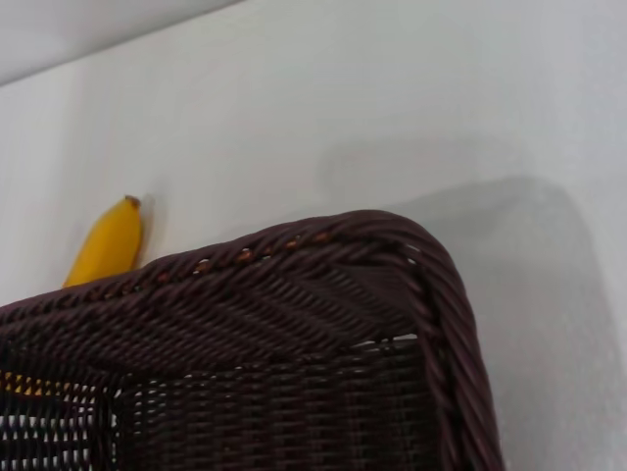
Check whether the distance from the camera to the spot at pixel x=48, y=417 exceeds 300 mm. Yes.
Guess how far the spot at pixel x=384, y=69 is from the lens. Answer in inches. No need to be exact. Depth: 15 in.
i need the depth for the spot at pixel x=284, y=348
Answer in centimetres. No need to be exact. Depth: 33 cm.
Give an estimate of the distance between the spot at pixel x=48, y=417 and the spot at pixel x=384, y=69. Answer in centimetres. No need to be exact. That's roughly 30 cm.
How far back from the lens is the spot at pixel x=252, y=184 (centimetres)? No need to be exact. About 42 cm from the camera.
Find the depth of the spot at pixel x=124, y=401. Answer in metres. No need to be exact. Close to 0.39 m.
